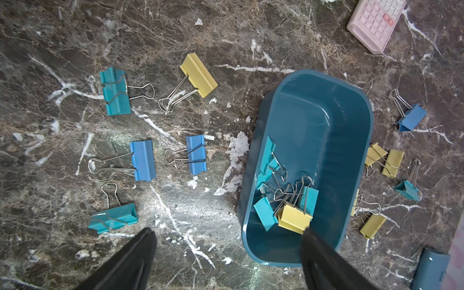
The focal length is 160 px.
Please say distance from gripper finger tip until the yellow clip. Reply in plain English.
The straight-line distance between the gripper tips and the yellow clip is 0.207 m.

